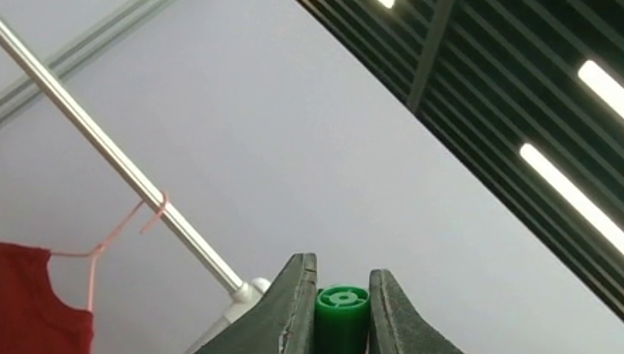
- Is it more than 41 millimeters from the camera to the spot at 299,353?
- Yes
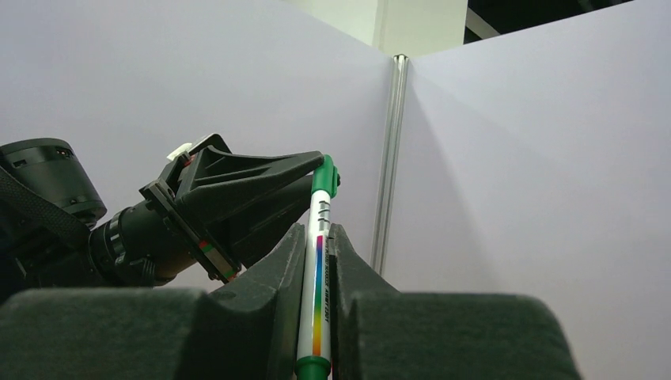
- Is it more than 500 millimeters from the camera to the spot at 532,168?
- Yes
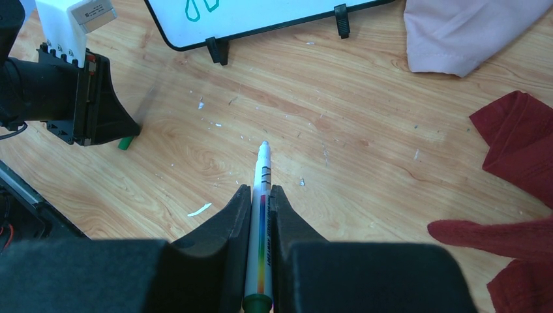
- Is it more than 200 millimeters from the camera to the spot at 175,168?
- Yes
